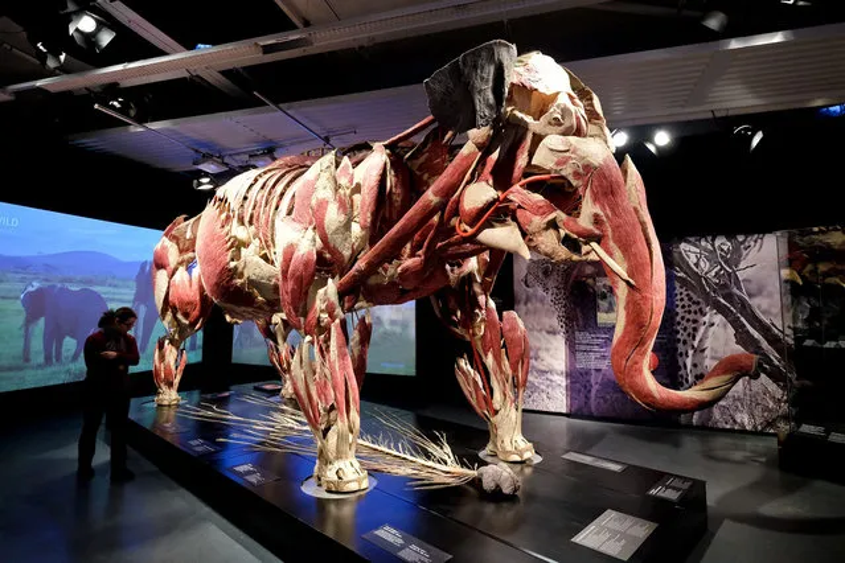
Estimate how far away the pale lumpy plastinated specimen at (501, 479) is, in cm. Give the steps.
Edge pixels: (477, 479), (519, 479)
Physical size ≈ 20.4 cm
Size in pixels = 519 - 477 = 42 px
Focal length ≈ 470 px
Depth = focal length · physical size / size in pixels = 470 · 20.4 / 42 = 228.3 cm
